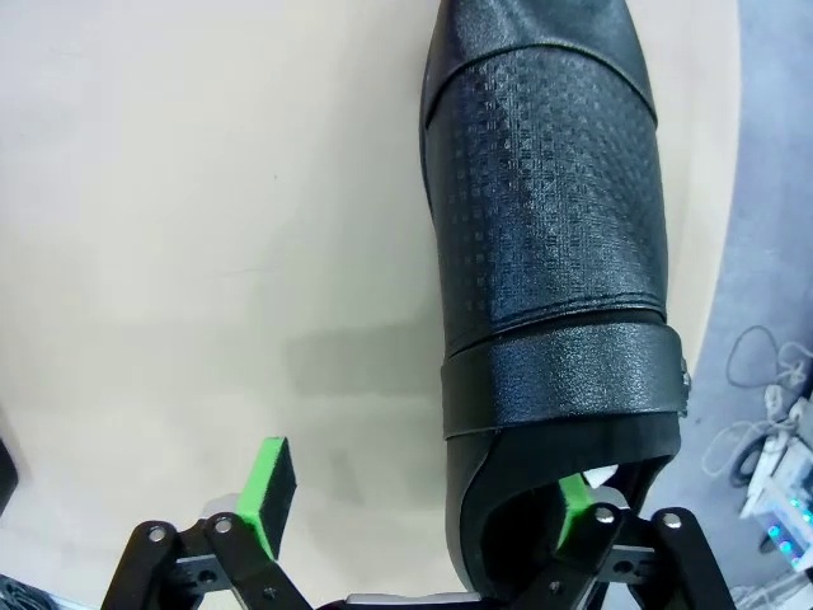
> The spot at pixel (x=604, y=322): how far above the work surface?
~8.0 cm.
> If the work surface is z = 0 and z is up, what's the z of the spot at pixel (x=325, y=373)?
~0.0 cm.
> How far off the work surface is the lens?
~17.4 cm.
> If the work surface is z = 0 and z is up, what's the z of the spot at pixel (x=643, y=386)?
~9.1 cm.
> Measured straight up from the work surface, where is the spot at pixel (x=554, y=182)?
~5.6 cm.
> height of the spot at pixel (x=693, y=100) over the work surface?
~0.0 cm.
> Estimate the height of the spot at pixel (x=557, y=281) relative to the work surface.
~7.0 cm.
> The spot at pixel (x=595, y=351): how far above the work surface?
~8.4 cm.
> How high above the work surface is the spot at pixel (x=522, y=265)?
~6.4 cm.
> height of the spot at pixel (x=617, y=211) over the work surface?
~6.0 cm.
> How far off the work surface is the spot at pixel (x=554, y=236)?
~6.3 cm.
